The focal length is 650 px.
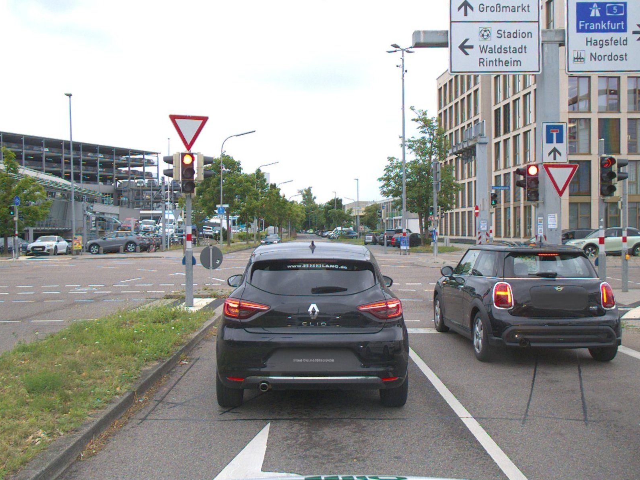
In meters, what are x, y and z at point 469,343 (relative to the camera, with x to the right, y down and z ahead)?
(2.15, 1.42, 9.26)

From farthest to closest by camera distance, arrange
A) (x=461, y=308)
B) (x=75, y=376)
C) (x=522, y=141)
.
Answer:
(x=522, y=141) → (x=461, y=308) → (x=75, y=376)

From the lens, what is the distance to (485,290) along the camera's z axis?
25.7 feet

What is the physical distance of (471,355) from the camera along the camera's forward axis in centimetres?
839

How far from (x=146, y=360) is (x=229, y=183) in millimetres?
47947

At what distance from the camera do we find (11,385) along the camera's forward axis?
6.01 metres

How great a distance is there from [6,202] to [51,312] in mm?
33458

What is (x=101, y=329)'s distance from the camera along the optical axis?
8.91 metres

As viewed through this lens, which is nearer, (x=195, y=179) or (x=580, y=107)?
(x=580, y=107)

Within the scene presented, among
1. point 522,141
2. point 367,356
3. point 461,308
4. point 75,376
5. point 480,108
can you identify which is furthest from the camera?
point 480,108

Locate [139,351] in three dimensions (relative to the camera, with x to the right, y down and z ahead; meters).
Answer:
(-2.11, 1.23, 7.54)

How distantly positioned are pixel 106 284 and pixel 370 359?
1661cm

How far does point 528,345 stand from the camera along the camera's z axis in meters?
7.65

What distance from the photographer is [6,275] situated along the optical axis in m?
24.9

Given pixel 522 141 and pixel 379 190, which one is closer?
pixel 379 190

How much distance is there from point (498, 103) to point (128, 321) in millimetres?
66974

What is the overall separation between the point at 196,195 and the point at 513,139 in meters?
33.5

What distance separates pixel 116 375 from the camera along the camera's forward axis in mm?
6344

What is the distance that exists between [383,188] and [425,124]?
683 centimetres

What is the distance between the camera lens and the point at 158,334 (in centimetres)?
881

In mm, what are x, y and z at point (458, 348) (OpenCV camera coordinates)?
(1915, 1429, 8941)

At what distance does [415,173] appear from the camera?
5658cm

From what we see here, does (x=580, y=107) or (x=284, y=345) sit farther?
(x=580, y=107)
